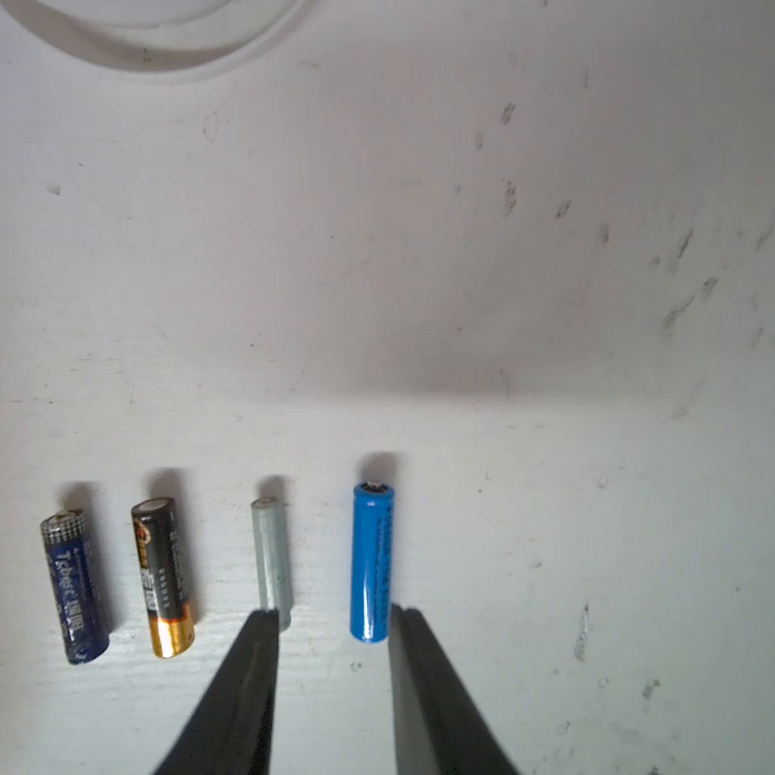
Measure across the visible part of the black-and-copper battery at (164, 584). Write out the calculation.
True span ≈ 5.1 cm
Edges: (151, 499), (175, 655)
Span in pixels = √((175 - 151)² + (655 - 499)²) = 158 px
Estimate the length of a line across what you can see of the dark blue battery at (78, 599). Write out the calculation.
True span ≈ 4.9 cm
Edges: (61, 511), (91, 660)
Span in pixels = √((91 - 61)² + (660 - 511)²) = 152 px
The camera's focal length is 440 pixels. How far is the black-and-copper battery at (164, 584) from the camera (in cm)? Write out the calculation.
Distance from the camera = focal length · true span / span in pixels = 440 · 5.1 / 158 = 14.2 cm
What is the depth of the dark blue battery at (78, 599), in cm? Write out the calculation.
Distance from the camera = focal length · true span / span in pixels = 440 · 4.9 / 152 = 14.2 cm
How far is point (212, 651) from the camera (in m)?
0.161
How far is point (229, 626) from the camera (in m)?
0.159
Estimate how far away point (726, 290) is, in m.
0.147
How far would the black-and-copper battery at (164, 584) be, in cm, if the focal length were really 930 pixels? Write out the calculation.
Distance from the camera = focal length · true span / span in pixels = 930 · 5.1 / 158 = 30.0 cm
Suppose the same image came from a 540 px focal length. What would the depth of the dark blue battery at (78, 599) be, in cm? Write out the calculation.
Distance from the camera = focal length · true span / span in pixels = 540 · 4.9 / 152 = 17.4 cm
